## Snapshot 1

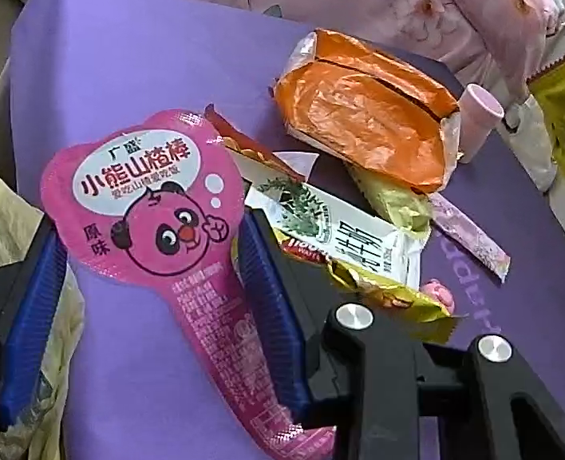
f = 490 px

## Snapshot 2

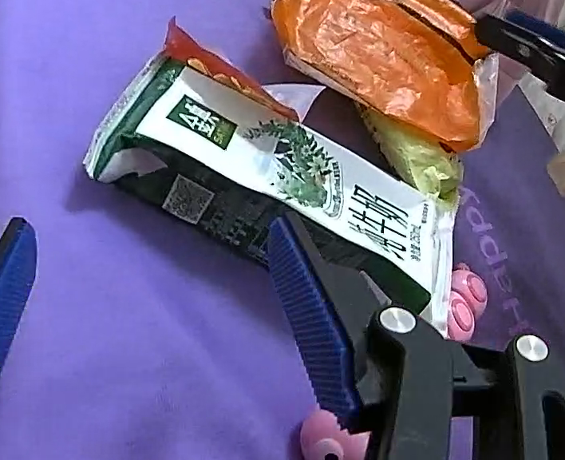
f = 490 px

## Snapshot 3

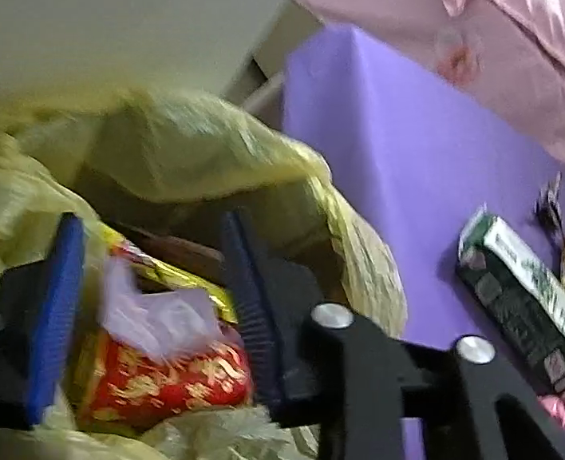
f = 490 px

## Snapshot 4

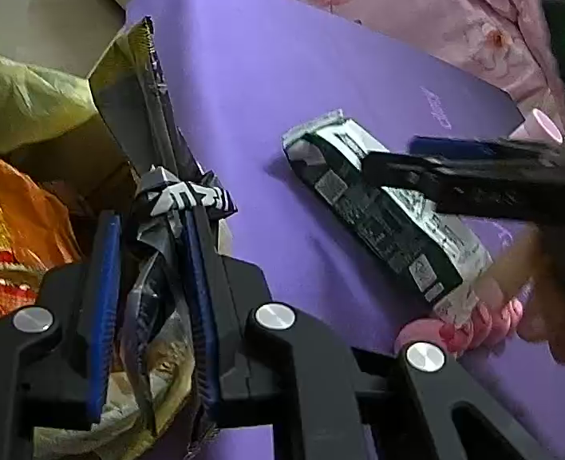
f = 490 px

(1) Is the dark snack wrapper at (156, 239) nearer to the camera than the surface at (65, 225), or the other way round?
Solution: The dark snack wrapper at (156, 239), I think.
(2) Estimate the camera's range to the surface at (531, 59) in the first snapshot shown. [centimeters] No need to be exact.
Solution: Depth: 65 cm.
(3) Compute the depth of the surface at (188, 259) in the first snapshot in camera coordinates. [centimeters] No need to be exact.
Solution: 12 cm.
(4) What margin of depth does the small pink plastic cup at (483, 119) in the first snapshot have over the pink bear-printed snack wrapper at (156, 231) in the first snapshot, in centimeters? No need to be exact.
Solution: That's about 34 cm.
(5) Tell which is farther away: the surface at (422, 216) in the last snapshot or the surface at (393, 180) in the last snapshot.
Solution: The surface at (422, 216) in the last snapshot, it's more distant.
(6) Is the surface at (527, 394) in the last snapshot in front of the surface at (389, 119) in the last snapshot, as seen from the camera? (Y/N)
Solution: Y
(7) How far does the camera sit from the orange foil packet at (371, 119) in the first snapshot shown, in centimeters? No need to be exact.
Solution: Depth: 36 cm.
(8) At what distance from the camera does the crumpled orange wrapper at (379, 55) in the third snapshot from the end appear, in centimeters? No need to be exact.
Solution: Maybe 27 cm.
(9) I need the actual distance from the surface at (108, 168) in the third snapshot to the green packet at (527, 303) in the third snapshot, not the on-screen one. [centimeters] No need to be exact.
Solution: Close to 29 cm.
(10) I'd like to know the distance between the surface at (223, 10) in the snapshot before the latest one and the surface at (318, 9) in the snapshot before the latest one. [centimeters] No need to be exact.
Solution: I get 90 cm.
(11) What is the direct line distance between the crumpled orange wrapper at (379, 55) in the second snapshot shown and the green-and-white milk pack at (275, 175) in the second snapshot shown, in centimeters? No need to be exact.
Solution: Best guess: 13 cm.
